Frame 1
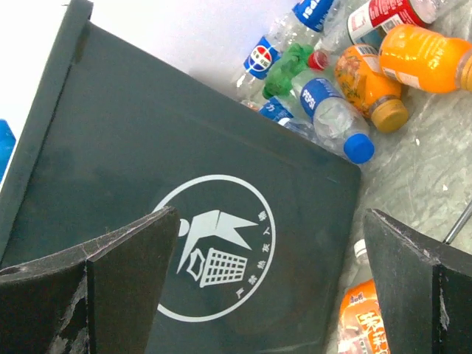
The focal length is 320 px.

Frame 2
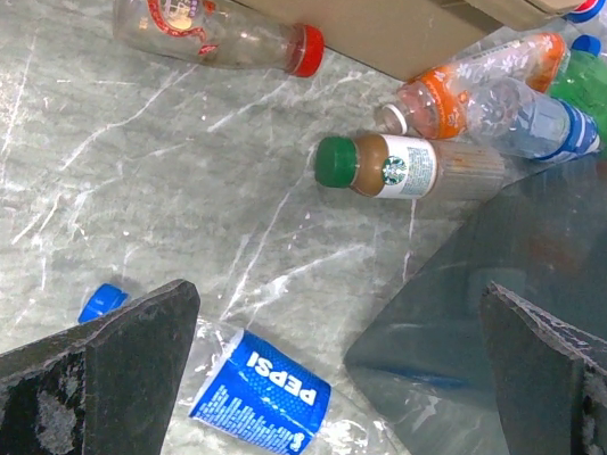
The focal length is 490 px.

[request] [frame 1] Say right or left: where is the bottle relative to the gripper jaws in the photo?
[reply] right
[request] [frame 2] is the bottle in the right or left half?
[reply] left
